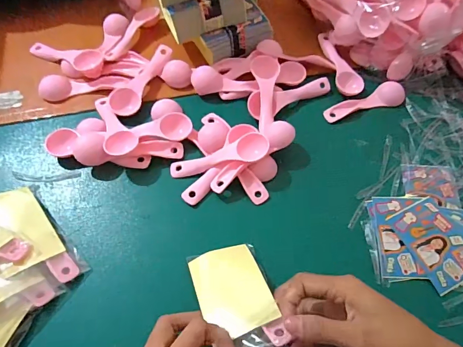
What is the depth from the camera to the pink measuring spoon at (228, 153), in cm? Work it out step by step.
Edges: (174, 178), (267, 140)
Actual size across the line of sight ≈ 11.2 cm
Size in pixels = √((267 − 174)² + (178 − 140)²) = 100 px
Focal length ≈ 350 px
Depth = focal length × actual size / size in pixels = 350 × 11.2 / 100 = 39.2 cm
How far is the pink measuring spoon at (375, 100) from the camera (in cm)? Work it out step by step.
Edges: (323, 113), (404, 91)
Actual size across the line of sight ≈ 10.8 cm
Size in pixels = √((404 − 323)² + (113 − 91)²) = 84 px
Depth = focal length × actual size / size in pixels = 350 × 10.8 / 84 = 45.0 cm
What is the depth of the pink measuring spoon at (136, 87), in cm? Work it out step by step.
Edges: (171, 48), (114, 113)
Actual size across the line of sight ≈ 10.6 cm
Size in pixels = √((171 − 114)² + (113 − 48)²) = 86 px
Depth = focal length × actual size / size in pixels = 350 × 10.6 / 86 = 43.1 cm
